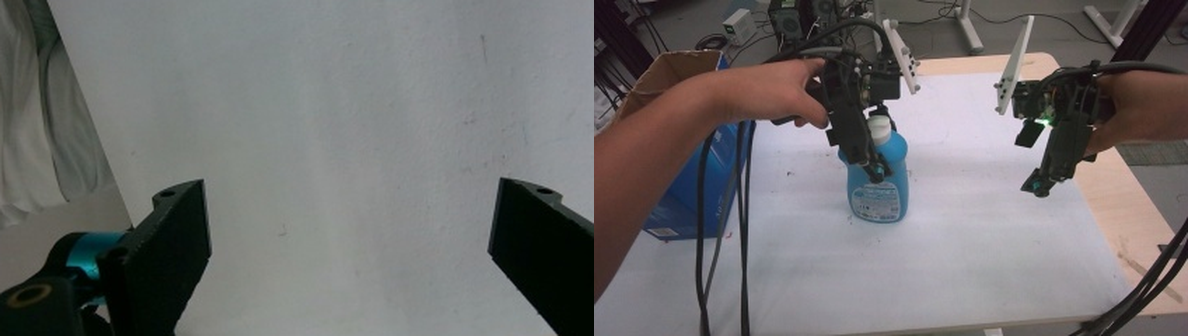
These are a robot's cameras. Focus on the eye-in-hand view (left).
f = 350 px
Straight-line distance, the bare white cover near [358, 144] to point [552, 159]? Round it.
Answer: Close to 4 in.
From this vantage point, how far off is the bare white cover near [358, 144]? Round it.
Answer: Its depth is about 8 in.
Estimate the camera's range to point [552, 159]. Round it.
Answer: 8 in.
